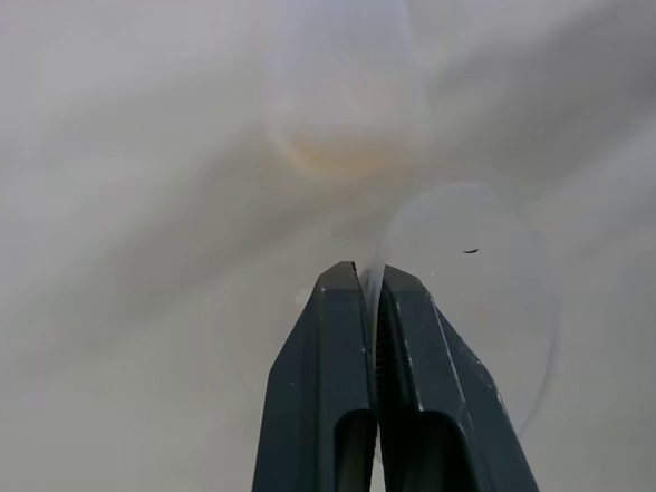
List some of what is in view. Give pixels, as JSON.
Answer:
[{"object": "clear funnel", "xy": [471, 295]}]

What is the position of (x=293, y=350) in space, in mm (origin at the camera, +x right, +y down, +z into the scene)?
(-5, 16, 68)

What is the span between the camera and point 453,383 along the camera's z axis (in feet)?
0.204

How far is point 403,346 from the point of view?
67mm

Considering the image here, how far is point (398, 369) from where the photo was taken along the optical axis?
0.066m

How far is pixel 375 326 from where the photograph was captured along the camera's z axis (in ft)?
0.260

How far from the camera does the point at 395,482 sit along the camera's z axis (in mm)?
68

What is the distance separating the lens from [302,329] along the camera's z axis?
2.80 inches

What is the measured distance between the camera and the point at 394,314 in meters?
0.073

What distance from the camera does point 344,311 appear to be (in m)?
0.071
